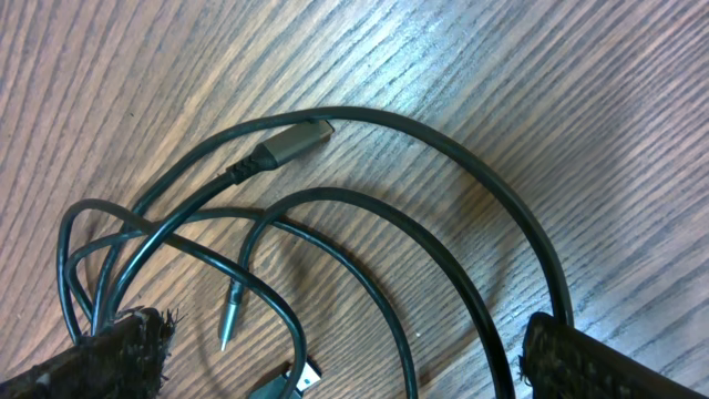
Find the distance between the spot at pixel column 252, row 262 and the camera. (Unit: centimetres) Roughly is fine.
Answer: About 17 centimetres.
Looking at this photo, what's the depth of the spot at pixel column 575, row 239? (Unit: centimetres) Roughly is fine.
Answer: I'd estimate 13 centimetres.
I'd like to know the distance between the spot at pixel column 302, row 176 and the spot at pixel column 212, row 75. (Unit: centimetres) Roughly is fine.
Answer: My estimate is 6 centimetres.
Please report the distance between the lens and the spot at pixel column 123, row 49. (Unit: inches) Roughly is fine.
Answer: I'd say 6 inches.
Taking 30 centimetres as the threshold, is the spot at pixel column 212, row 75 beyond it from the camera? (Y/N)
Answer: N
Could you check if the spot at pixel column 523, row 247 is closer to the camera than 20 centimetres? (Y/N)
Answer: Y
